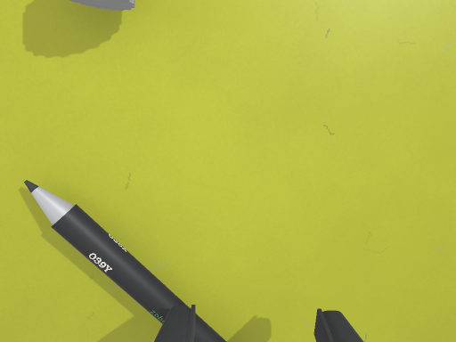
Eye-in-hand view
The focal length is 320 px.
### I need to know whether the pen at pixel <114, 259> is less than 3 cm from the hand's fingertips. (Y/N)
N

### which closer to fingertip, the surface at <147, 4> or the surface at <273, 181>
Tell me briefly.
the surface at <273, 181>

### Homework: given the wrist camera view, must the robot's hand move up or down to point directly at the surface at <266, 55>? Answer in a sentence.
It's up.

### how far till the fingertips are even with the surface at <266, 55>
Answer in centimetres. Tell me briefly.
2.2 cm along the approach axis.

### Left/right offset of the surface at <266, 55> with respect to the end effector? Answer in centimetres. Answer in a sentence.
My estimate is 0.3 cm right.

